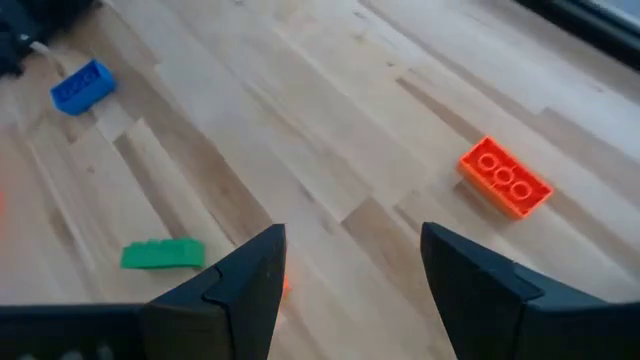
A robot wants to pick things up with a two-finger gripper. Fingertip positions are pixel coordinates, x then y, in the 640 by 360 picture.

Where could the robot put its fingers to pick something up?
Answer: [[63, 115], [117, 70]]

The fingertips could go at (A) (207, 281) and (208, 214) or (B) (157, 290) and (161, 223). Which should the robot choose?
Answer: B

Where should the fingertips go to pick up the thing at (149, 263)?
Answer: [[167, 279], [172, 231]]

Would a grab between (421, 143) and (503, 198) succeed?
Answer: No

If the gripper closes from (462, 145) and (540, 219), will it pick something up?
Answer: Yes

